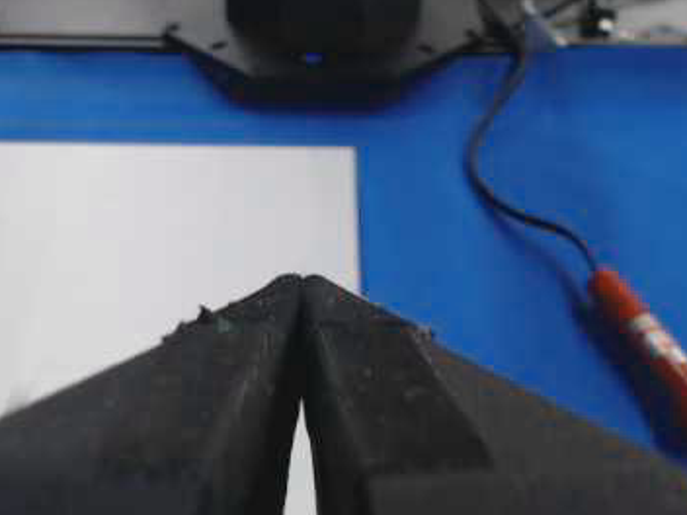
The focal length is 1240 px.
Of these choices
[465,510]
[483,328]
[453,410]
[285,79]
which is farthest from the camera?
[285,79]

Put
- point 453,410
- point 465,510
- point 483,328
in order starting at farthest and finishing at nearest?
1. point 483,328
2. point 453,410
3. point 465,510

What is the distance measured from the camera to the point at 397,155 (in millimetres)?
685

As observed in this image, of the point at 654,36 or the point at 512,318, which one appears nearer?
the point at 512,318

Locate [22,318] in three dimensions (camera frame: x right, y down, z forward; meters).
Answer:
(-0.144, 0.028, 0.553)

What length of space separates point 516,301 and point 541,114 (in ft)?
0.631

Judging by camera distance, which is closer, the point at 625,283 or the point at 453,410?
the point at 453,410

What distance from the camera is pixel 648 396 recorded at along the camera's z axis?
52.1cm

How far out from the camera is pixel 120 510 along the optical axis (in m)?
0.071

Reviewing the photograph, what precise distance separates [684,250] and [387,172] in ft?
0.521

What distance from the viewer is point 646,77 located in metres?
0.777

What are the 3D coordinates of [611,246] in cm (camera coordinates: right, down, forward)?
(13.2, -0.5, 61.7)

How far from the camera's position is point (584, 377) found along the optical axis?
0.530m

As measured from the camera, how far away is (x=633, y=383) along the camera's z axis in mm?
528

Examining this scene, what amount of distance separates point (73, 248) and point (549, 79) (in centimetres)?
32.6

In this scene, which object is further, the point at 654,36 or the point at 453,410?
the point at 654,36

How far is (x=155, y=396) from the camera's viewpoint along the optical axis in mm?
96

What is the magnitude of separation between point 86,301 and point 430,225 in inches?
6.95

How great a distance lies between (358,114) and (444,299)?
185 millimetres

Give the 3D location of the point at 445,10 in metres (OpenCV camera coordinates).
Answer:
(0.064, -0.155, 0.786)

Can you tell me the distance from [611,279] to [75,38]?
15.56 inches

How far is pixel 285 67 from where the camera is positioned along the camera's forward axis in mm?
718

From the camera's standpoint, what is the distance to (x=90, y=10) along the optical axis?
815 millimetres
